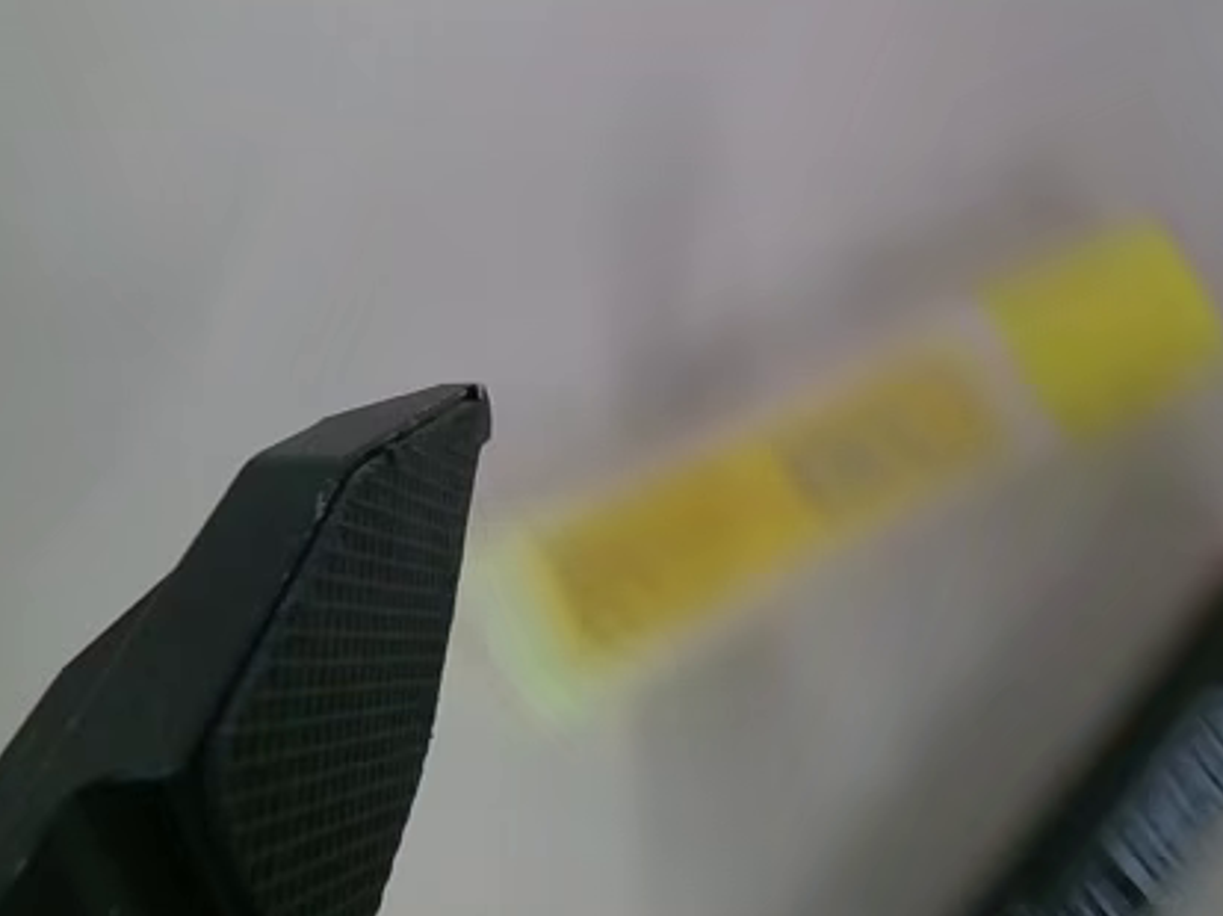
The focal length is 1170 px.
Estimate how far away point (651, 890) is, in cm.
13.5
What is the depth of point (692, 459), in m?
0.150
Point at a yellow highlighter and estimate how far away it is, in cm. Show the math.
Location: (1088, 335)
Endpoints: (492, 644), (1196, 275)
Apparent size = sqrt((1196 - 492)^2 + (644 - 275)^2) = 795 px
True size: about 11.1 cm
Depth = focal length * true size / apparent size = 1170 * 11.1 / 795 = 16.3 cm
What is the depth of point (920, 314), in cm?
16.8
